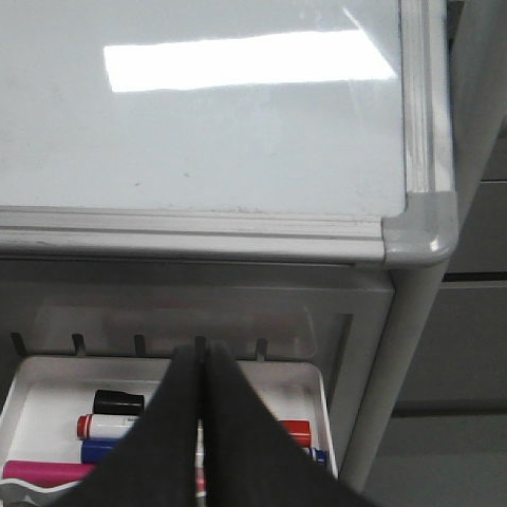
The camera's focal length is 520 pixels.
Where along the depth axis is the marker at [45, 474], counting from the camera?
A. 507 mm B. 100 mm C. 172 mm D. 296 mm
D. 296 mm
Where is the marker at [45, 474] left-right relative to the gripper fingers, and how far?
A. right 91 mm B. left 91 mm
B. left 91 mm
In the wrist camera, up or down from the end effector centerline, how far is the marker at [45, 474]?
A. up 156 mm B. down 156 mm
B. down 156 mm
